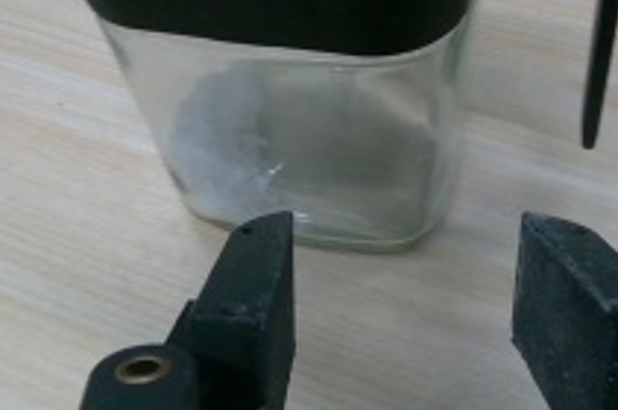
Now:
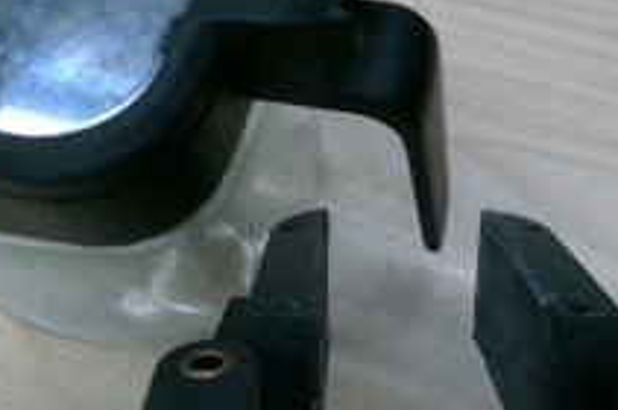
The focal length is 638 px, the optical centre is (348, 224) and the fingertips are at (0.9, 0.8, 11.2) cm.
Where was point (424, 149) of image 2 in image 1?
[617, 7]
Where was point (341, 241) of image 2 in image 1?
[482, 163]
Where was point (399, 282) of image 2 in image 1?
[539, 194]
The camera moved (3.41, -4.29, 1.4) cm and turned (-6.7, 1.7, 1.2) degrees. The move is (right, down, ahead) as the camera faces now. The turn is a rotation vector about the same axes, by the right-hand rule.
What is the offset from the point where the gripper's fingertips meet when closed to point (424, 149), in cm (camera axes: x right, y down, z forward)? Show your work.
Same point in image 1: (617, 7)
Lens distortion: small
With the camera's turn undone = (617, 7) rotated by (6.7, -1.7, -1.2) degrees = (602, -83)
Disparity in y = -83 − 149 = -232 px
Pixels from centre = -83 − 224 = -307 px
Depth = (focal length × move down − pixels from centre × move ahead) / disparity = (638 × (-4.29) − (-307) × 1.4) / (-232) = (-2737.02 − (-429.8)) / (-232) = -2307.22 / (-232) = 9.9 cm
Right of the camera = (x − centre x) × depth / focal length = (424 − 348) × 9.9 / 638 = 1.2 cm
Down from the camera = (y − centre y) × depth / focal length = (149 − 224) × 9.9 / 638 = -1.2 cm
Offset = (right, down, depth) − fingertips = (1.2, -1.2, 9.9) − (0.9, 0.8, 11.2) = (0.3, -2.0, -1.3) cm
Is that point where the fingertips would close? no
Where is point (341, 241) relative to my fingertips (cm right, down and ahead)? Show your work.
Same point in image 1: (482, 163)
Lens distortion: small
With the camera's turn undone = (482, 163) rotated by (6.7, -1.7, -1.2) degrees = (463, 84)
Disparity in y = 84 − 241 = -157 px
Pixels from centre = 84 − 224 = -140 px
Depth = (focal length × move down − pixels from centre × move ahead) / disparity = (638 × (-4.29) − (-140) × 1.4) / (-157) = (-2737.02 − (-196)) / (-157) = -2541.02 / (-157) = 16.2 cm
Right of the camera = (x − centre x) × depth / focal length = (341 − 348) × 16.2 / 638 = -0.2 cm
Down from the camera = (y − centre y) × depth / focal length = (241 − 224) × 16.2 / 638 = 0.4 cm
Offset = (right, down, depth) − fingertips = (-0.2, 0.4, 16.2) − (0.9, 0.8, 11.2) = (-1.1, -0.4, 5.0) cm
Is that point where the fingertips would close? no
